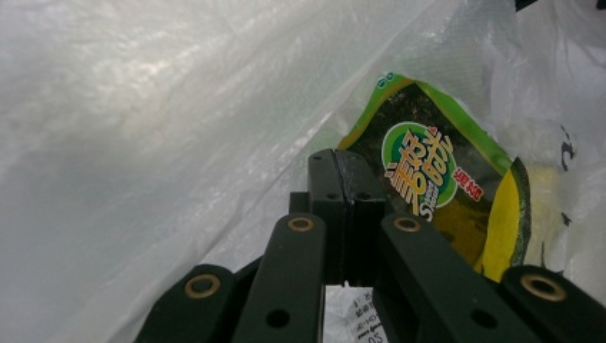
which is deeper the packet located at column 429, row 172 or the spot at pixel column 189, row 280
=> the packet located at column 429, row 172
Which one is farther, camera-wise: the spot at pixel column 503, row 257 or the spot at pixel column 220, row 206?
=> the spot at pixel column 503, row 257
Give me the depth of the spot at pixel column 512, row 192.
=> 188 millimeters
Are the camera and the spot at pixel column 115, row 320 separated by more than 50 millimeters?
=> yes
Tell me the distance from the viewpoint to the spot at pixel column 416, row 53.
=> 234 millimeters
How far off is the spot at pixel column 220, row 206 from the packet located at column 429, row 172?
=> 117 millimeters
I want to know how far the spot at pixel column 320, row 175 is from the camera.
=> 95 millimeters
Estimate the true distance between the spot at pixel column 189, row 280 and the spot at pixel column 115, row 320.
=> 86 millimeters
